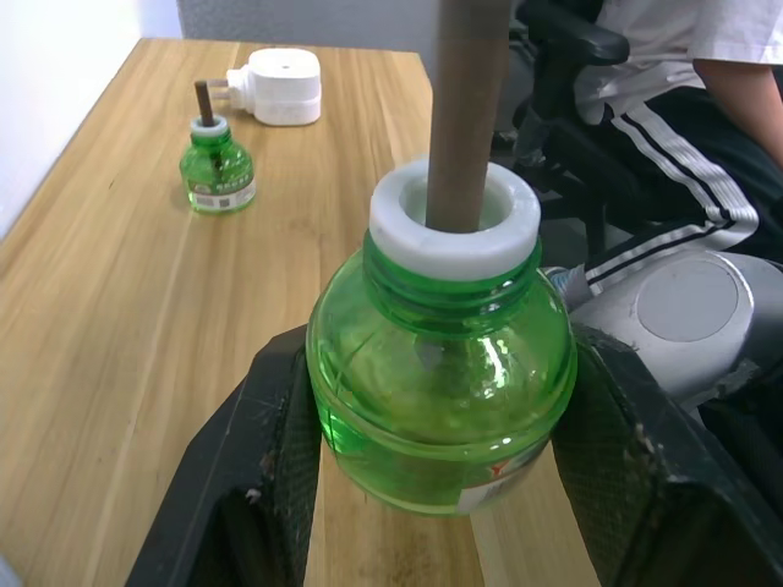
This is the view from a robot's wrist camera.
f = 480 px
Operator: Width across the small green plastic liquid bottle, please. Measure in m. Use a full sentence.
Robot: The span of the small green plastic liquid bottle from edge to edge is 0.041 meters.
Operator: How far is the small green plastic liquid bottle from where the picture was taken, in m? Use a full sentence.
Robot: The range from the camera to the small green plastic liquid bottle is 0.066 meters.
